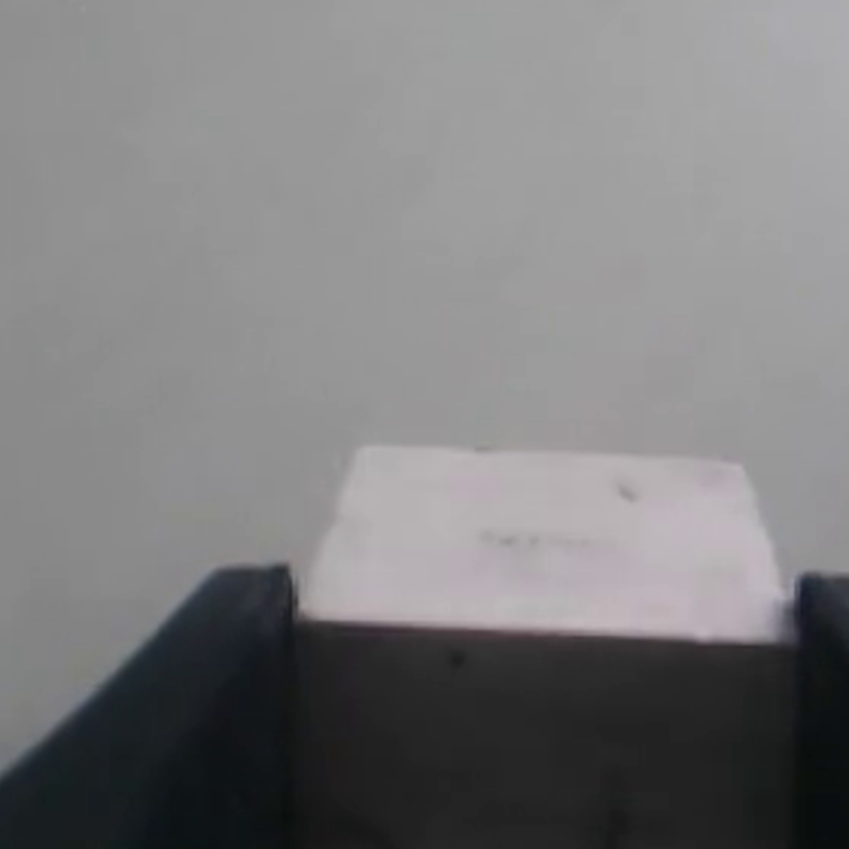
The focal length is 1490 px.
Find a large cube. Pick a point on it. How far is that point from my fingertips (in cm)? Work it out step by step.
Where the fingertips would meet: pixel (562, 683), depth ≈ 12.0 cm
Large cube: pixel (543, 640), depth ≈ 10.6 cm
Forward = object depth - fingertip depth = 10.6 - 12.0 = -1.4 cm
Right of the fingertips ≈ -0.2 cm
Down from the fingertips ≈ -0.7 cm
Distance = √(forward² + right² + down²) = √((-1.4)² + (-0.2)² + (-0.7)²) = 1.6 cm
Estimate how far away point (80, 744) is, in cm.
8.9
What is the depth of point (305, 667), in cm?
11.2
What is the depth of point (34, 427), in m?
0.465
